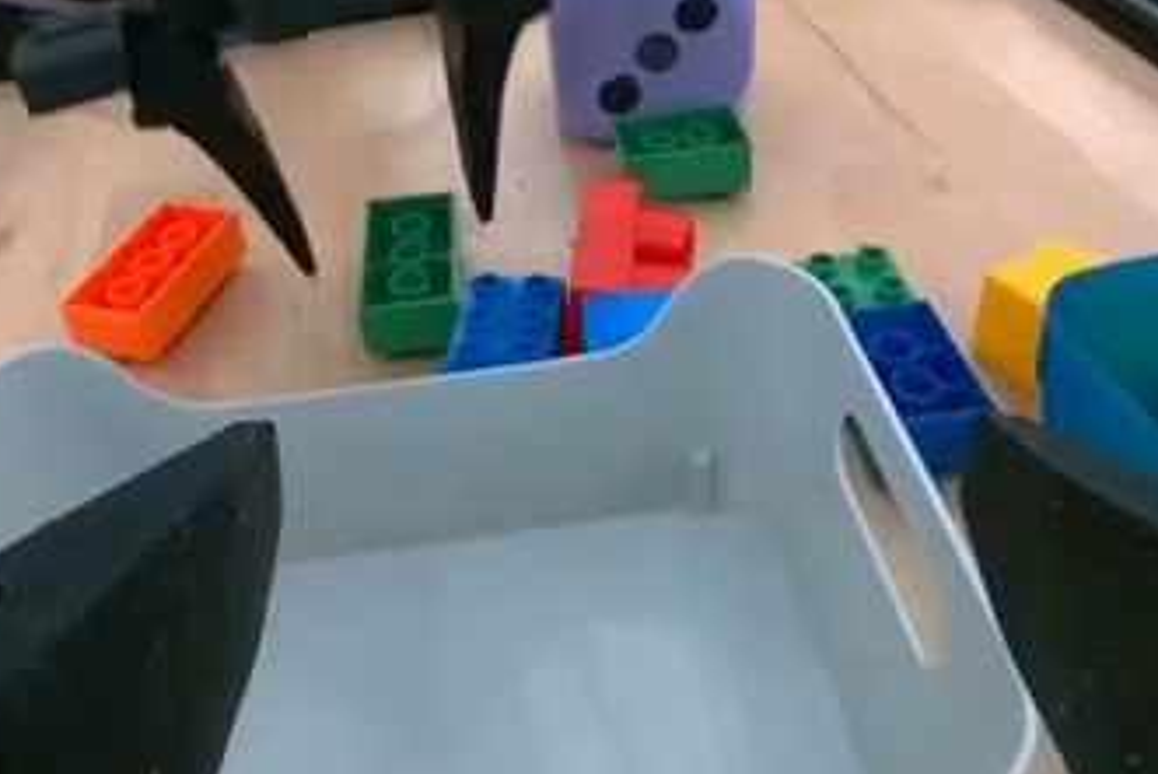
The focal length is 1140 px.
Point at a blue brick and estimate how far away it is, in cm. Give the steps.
Pixel: (516, 302)
Endpoints: (459, 321), (556, 327)
Size in the image = sqrt((556 - 459)**2 + (327 - 321)**2) = 97 px
Actual size ~ 2.9 cm
Distance from the camera = focal length * actual size / size in the image = 1140 * 2.9 / 97 = 34.1 cm
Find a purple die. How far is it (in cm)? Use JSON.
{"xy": [648, 1], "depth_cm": 42.7}
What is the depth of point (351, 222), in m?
0.439
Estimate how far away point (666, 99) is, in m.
0.447
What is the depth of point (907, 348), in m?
0.320
